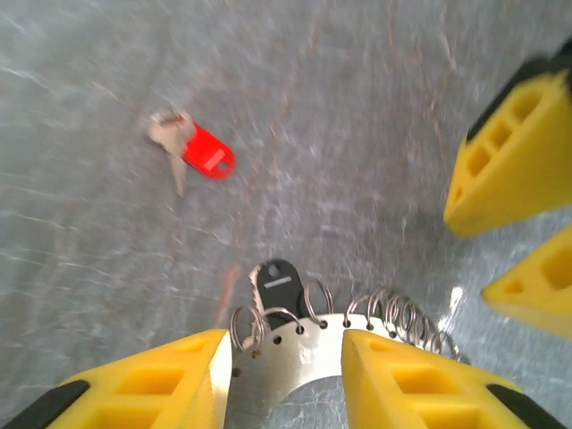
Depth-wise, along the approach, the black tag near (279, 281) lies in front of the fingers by 0.077 metres.
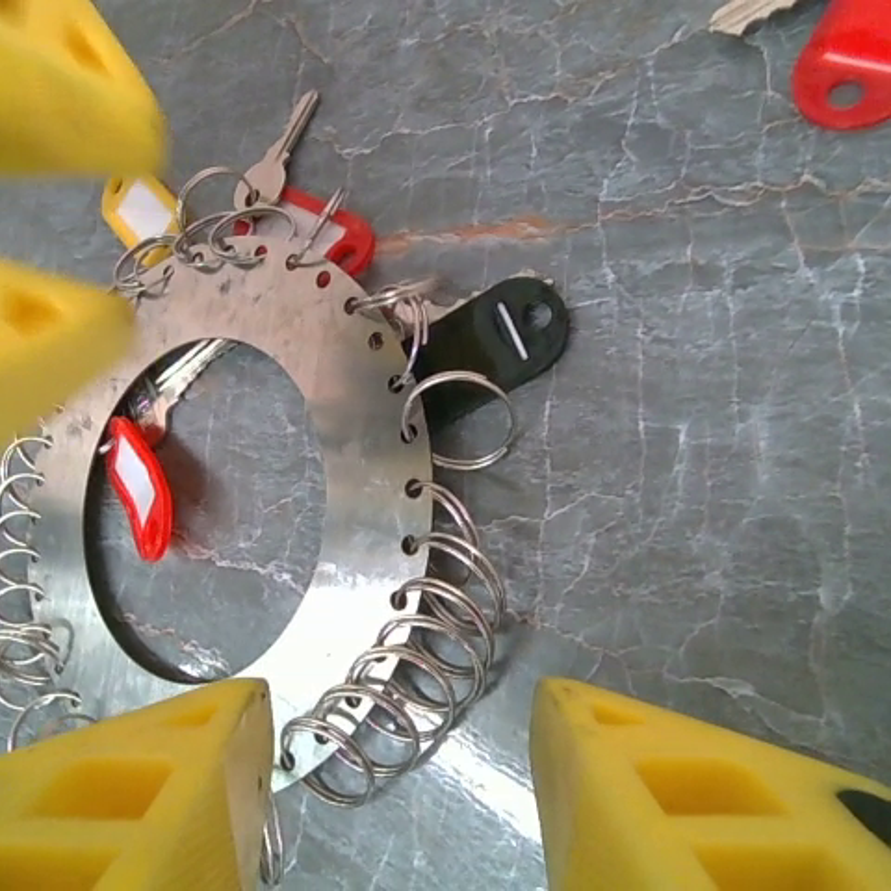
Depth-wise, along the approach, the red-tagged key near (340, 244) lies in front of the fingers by 0.114 metres.
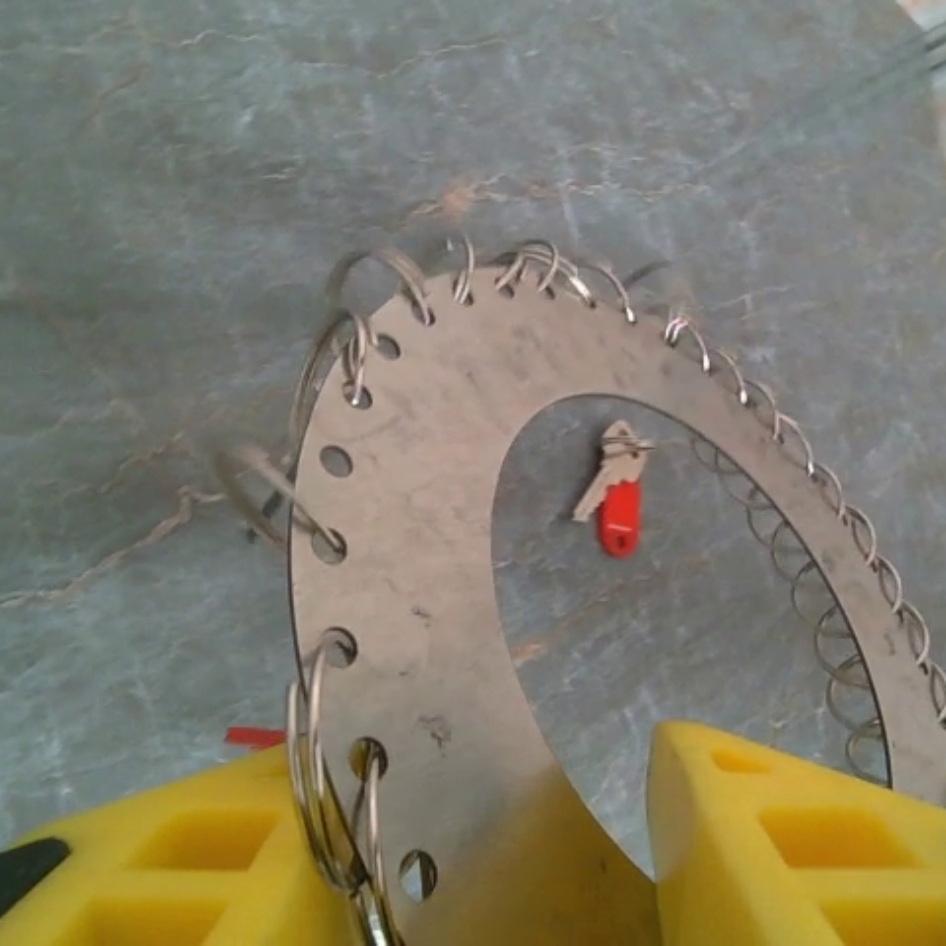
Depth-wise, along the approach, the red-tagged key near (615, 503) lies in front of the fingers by 0.211 metres.
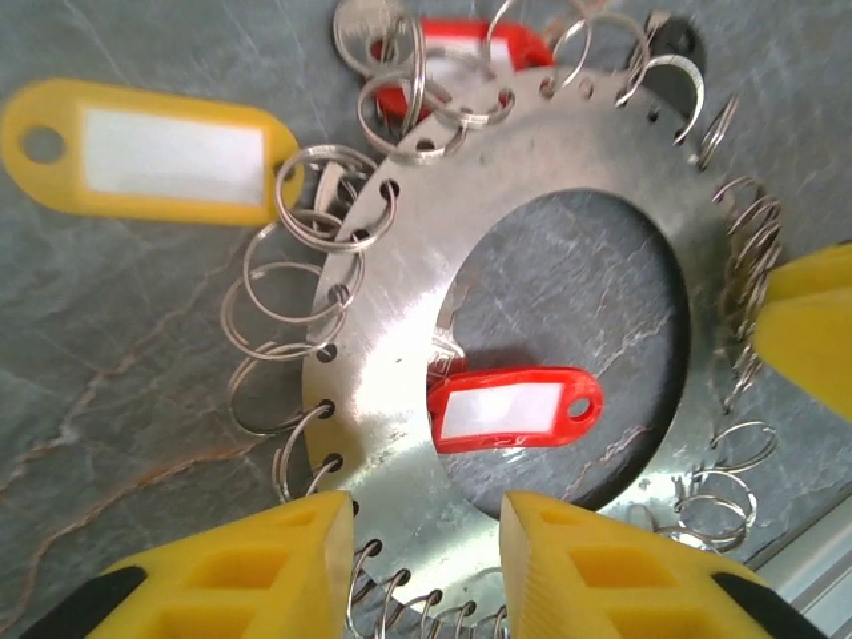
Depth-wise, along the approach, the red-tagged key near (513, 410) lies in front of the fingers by 0.033 metres.
